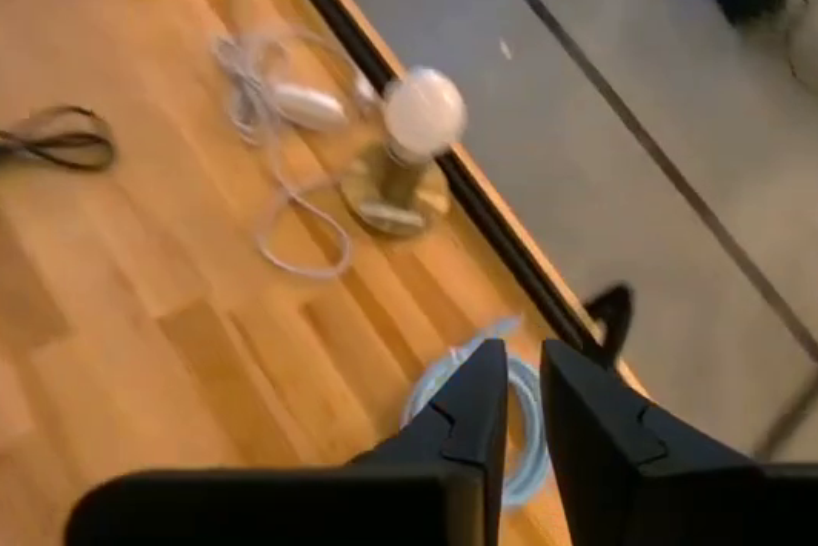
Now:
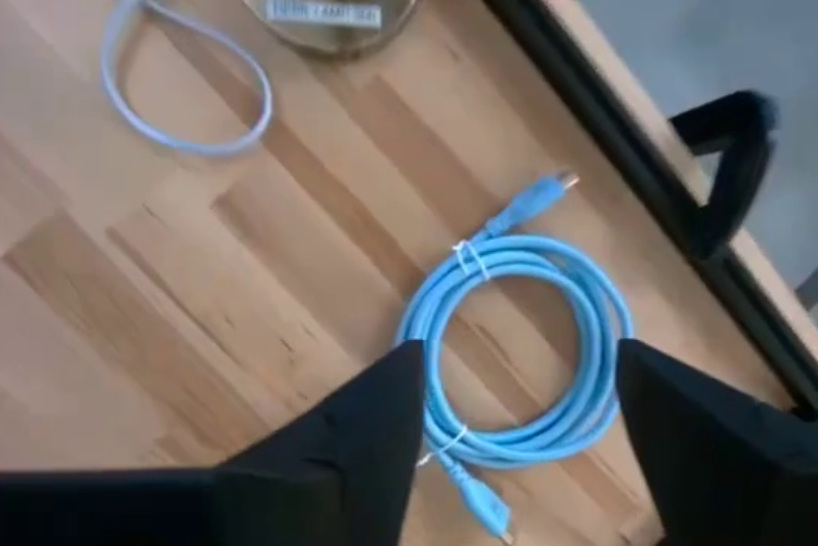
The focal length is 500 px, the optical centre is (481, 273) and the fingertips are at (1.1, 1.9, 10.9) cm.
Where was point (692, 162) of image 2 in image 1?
[591, 321]
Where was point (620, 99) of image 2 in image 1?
[549, 278]
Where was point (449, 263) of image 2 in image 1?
[444, 361]
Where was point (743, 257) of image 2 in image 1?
[624, 377]
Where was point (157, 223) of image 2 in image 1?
[262, 312]
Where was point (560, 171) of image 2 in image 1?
[513, 316]
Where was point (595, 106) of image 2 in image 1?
[535, 281]
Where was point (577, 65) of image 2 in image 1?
[524, 257]
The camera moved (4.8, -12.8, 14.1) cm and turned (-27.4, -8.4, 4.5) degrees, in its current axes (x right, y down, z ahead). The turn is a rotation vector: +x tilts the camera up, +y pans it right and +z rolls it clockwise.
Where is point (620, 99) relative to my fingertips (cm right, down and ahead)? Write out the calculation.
Same point in image 1: (549, 278)
Lens distortion: small
With the camera's turn undone = (549, 278) rotated by (27.4, 8.4, -4.5) degrees = (631, 5)
Parallax in y = 5 - 99 = -94 px
Pixels from centre = 5 - 273 = -268 px
Depth = (focal length × move down - pixels from centre × move ahead) / parallax = (500 × (-12.8) - (-268) × 14.1) / (-94) = (-6400 - (-3778.8)) / (-94) = -2621.2 / (-94) = 27.9 cm
Right of the camera = (x - centre x) × depth / focal length = (620 - 481) × 27.9 / 500 = 7.8 cm
Down from the camera = (y - centre y) × depth / focal length = (99 - 273) × 27.9 / 500 = -9.7 cm
Offset = (right, down, depth) - fingertips = (7.8, -9.7, 27.9) - (1.1, 1.9, 10.9) = (6.7, -11.6, 17.0) cm
Is that point where the fingertips would close? no
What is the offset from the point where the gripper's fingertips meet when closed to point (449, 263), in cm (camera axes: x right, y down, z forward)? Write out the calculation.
Same point in image 1: (444, 361)
Lens distortion: small
With the camera's turn undone = (444, 361) rotated by (27.4, 8.4, -4.5) degrees = (516, 116)
Parallax in y = 116 - 263 = -147 px
Pixels from centre = 116 - 273 = -157 px
Depth = (focal length × move down - pixels from centre × move ahead) / parallax = (500 × (-12.8) - (-157) × 14.1) / (-147) = (-6400 - (-2213.7)) / (-147) = -4186.3 / (-147) = 28.5 cm
Right of the camera = (x - centre x) × depth / focal length = (449 - 481) × 28.5 / 500 = -1.8 cm
Down from the camera = (y - centre y) × depth / focal length = (263 - 273) × 28.5 / 500 = -0.6 cm
Offset = (right, down, depth) - fingertips = (-1.8, -0.6, 28.5) - (1.1, 1.9, 10.9) = (-2.9, -2.5, 17.6) cm
Is that point where the fingertips would close? no
